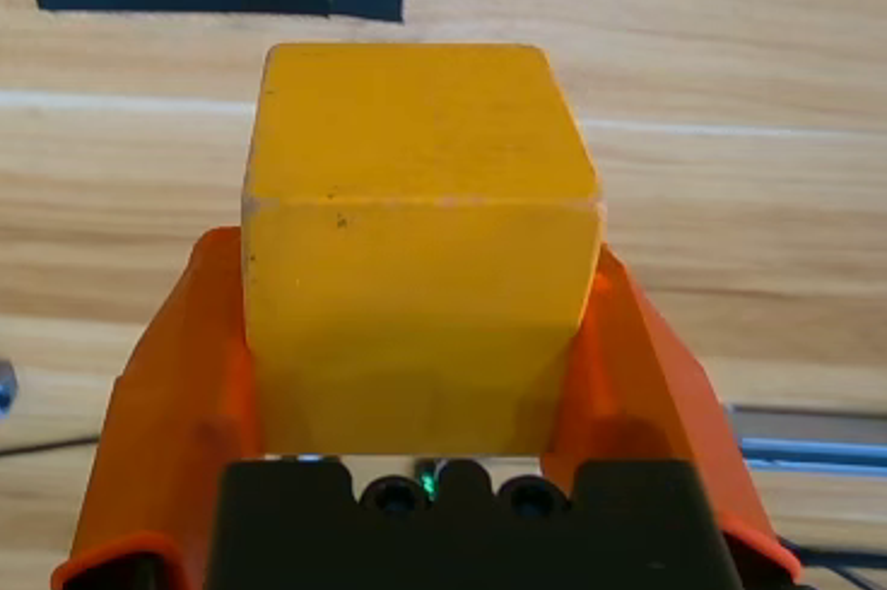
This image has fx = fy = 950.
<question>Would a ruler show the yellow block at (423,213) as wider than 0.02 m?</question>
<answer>yes</answer>
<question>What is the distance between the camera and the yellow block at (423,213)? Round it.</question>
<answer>approx. 10 cm</answer>
